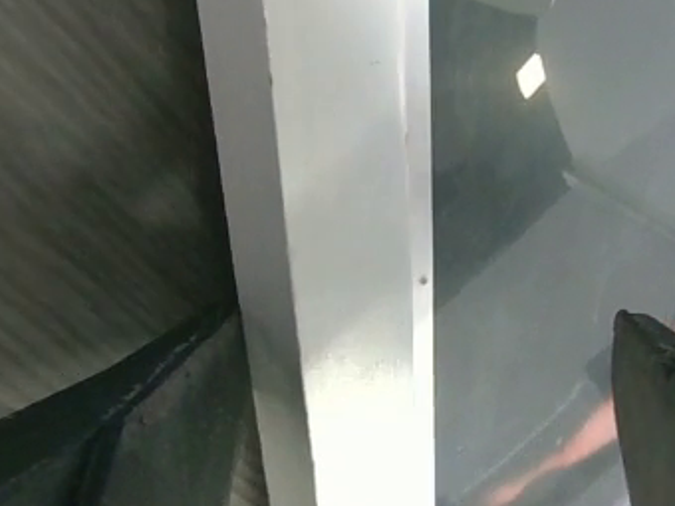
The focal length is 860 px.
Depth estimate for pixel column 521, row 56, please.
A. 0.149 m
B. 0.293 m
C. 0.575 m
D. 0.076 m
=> A.
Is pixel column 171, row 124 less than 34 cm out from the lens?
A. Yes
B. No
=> A.
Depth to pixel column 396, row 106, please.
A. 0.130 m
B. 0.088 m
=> A.
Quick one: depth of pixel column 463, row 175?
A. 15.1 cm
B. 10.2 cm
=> A.
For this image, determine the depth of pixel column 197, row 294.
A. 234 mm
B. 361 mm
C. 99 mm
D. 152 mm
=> D.
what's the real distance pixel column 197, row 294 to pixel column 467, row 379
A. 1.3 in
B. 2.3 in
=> B.
